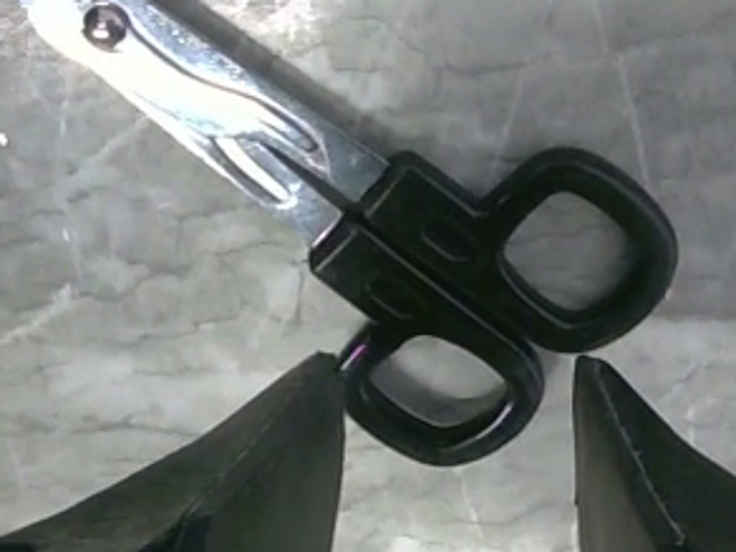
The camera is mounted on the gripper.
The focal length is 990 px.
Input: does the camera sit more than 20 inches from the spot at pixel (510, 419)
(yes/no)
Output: no
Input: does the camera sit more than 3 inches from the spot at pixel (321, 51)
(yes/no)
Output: yes
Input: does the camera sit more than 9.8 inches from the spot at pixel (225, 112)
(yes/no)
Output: no
